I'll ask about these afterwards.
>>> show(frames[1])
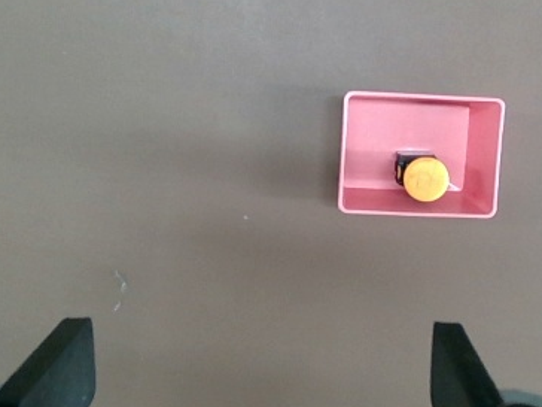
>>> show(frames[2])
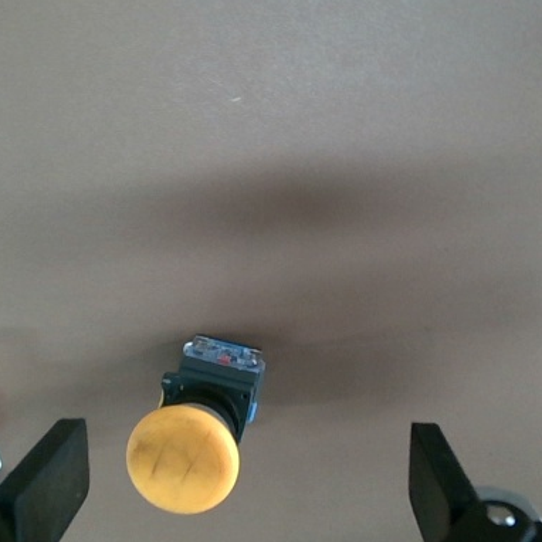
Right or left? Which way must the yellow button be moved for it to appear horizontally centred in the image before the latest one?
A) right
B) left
B
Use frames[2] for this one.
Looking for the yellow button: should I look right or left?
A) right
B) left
B
